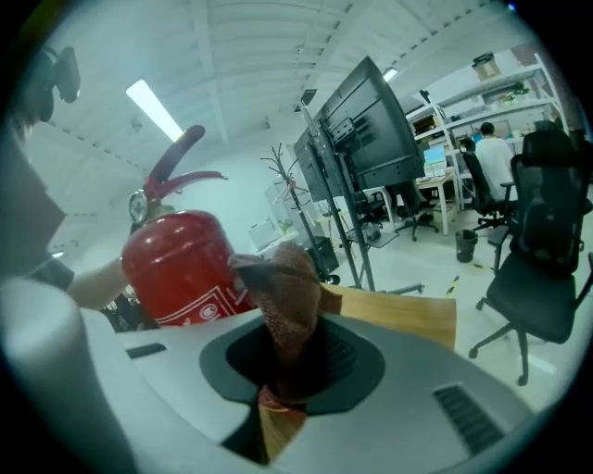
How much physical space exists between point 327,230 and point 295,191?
1067 mm

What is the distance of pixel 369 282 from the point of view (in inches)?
40.28

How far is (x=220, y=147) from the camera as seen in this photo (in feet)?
7.066

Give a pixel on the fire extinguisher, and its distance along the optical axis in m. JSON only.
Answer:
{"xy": [177, 269], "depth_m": 0.090}

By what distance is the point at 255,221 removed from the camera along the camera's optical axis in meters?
2.451

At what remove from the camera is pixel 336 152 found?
76.1 cm

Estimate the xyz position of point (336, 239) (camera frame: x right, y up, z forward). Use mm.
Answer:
(731, -76, 2441)

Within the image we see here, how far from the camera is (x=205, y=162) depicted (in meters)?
2.098

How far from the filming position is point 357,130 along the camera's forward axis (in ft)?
2.190

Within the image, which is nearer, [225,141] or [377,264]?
[377,264]

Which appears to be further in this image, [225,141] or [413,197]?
[225,141]

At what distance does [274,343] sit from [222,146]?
3.011 metres

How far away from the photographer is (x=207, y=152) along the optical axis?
208.9 centimetres

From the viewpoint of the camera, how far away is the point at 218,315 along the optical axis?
10.4 centimetres

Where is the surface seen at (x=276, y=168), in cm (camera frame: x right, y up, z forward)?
(-36.3, 126.7, 248.2)

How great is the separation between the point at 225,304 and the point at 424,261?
1.833 meters

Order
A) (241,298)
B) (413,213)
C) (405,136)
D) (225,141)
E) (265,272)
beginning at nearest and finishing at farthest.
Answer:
(265,272) < (241,298) < (405,136) < (413,213) < (225,141)

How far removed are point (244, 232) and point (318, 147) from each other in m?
1.932

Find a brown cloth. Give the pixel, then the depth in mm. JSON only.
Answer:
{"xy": [283, 310], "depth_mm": 78}
